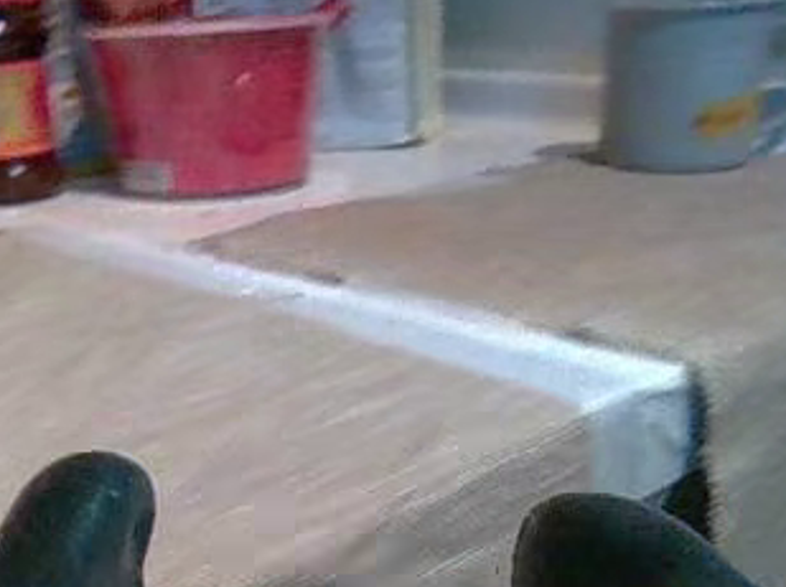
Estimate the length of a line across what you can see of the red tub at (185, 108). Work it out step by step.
True size: about 10.6 cm
Edge pixels: (111, 114), (314, 100)
Size in the image = sqrt((314 - 111)^2 + (114 - 100)^2) = 203 px
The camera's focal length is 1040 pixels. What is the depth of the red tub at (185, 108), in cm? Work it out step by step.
Distance = focal length * true size / size in the image = 1040 * 10.6 / 203 = 54.3 cm
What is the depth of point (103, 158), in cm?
61.9
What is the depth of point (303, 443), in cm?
24.7
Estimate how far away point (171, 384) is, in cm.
28.8
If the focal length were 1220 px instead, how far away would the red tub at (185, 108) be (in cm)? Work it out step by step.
Distance = focal length * true size / size in the image = 1220 * 10.6 / 203 = 63.7 cm
